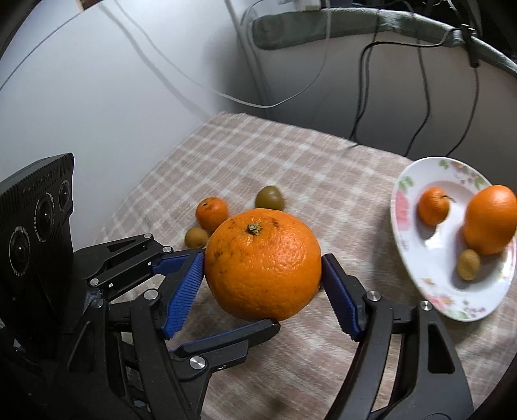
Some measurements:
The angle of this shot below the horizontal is 51 deg.
